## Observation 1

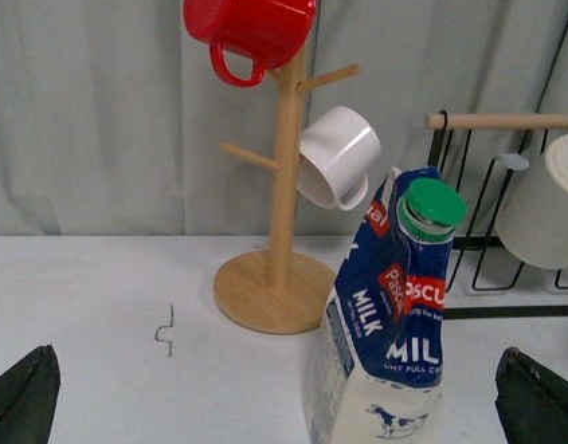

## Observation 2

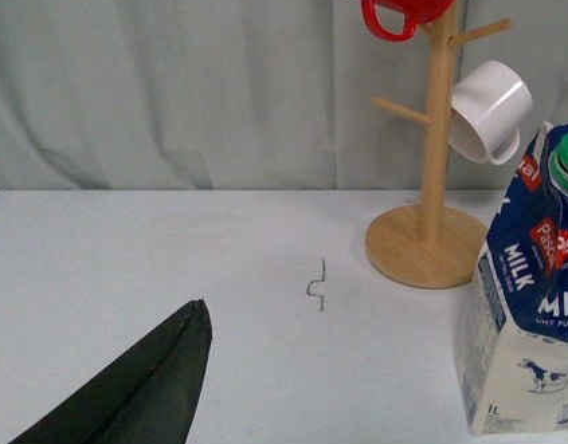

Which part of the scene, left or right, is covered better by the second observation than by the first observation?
Left
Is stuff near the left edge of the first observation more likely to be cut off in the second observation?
No
